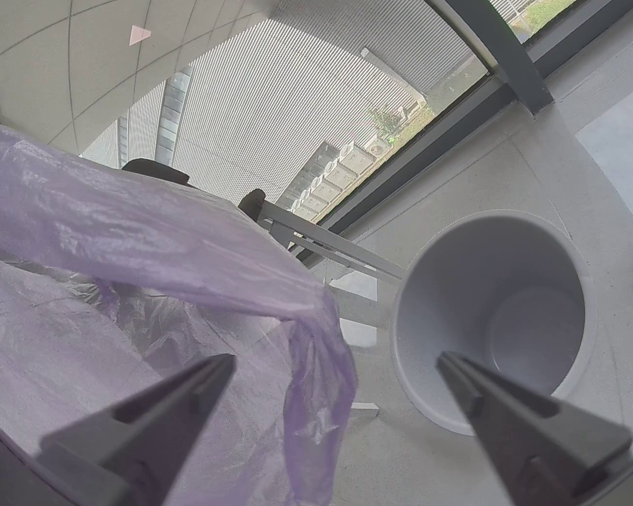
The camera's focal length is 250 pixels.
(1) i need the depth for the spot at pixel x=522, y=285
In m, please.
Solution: 0.325
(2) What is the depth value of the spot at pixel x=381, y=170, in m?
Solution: 0.803
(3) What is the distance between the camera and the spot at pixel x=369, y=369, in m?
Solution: 0.615
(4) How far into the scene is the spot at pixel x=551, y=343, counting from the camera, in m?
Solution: 0.276
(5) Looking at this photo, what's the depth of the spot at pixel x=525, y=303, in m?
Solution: 0.334
